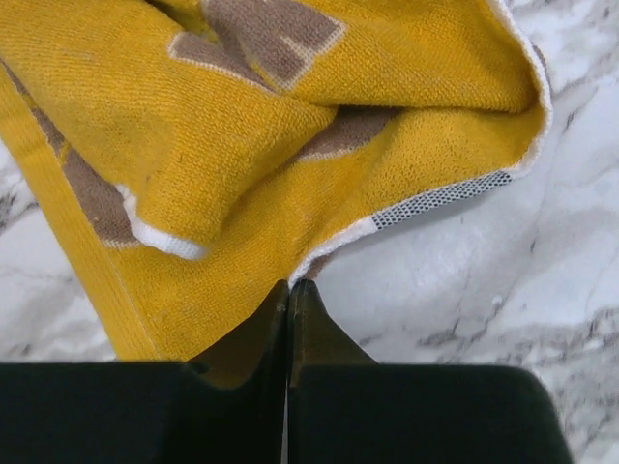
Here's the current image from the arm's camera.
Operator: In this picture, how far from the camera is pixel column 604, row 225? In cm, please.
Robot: 15 cm
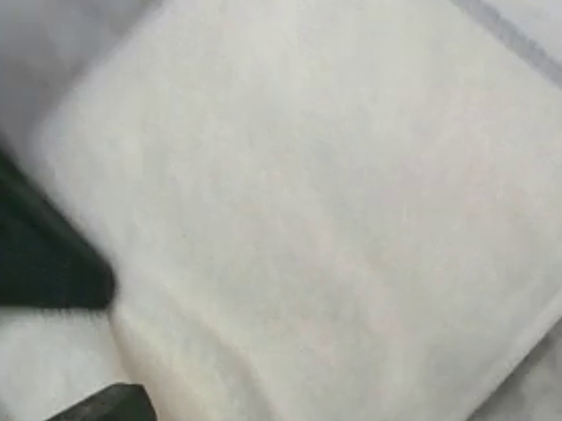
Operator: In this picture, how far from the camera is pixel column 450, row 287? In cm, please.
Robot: 24 cm
